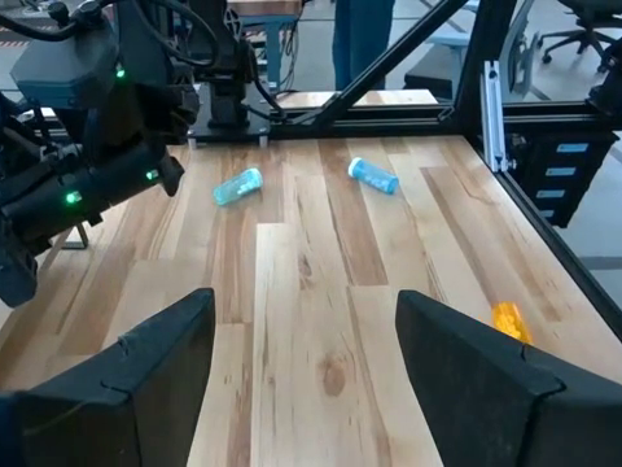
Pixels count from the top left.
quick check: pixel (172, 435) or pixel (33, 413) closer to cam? Pixel (33, 413).
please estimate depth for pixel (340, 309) About 39.2 cm from the camera.
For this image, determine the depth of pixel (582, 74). 317.9 cm, roughly.
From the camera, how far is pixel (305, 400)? Somewhere near 32.2 cm.
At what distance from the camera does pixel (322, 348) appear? I'd estimate 36.0 cm.
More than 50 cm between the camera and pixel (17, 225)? no
